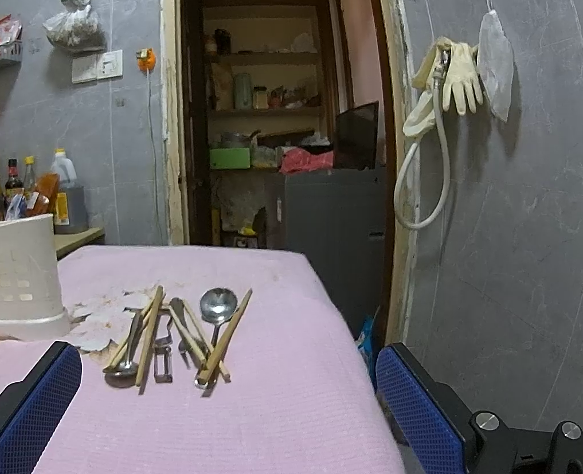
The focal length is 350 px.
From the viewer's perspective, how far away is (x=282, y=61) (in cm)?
213.4

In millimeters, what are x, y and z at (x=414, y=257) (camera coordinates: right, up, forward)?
(396, -61, 1078)

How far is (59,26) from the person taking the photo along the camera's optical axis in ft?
2.387

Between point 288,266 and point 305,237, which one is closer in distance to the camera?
point 288,266

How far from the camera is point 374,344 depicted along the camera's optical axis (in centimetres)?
130.6

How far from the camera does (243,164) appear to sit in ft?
6.864

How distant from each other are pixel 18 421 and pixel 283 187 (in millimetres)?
1348

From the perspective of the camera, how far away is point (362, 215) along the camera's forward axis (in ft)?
4.710

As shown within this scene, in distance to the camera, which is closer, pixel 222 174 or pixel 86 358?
pixel 86 358

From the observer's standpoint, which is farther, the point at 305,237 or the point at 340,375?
the point at 305,237

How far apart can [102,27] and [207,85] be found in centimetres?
129.2

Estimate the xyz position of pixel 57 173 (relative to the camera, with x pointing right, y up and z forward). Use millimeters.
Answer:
(-650, 184, 822)

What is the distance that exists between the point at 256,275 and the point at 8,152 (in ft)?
3.209

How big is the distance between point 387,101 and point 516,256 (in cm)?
64.6

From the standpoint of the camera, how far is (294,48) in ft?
6.840

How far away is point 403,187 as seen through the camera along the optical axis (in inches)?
39.50

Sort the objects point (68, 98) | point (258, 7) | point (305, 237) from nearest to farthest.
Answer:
point (68, 98) < point (305, 237) < point (258, 7)

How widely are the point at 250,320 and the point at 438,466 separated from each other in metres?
0.317

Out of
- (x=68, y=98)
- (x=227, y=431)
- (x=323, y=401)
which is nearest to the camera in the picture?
(x=227, y=431)

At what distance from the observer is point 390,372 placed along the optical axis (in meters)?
0.106

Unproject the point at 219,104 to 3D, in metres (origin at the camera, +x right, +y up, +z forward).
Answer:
(-0.435, 0.856, 2.121)

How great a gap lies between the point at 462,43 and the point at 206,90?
1.692 meters

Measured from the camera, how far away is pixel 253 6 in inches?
78.49
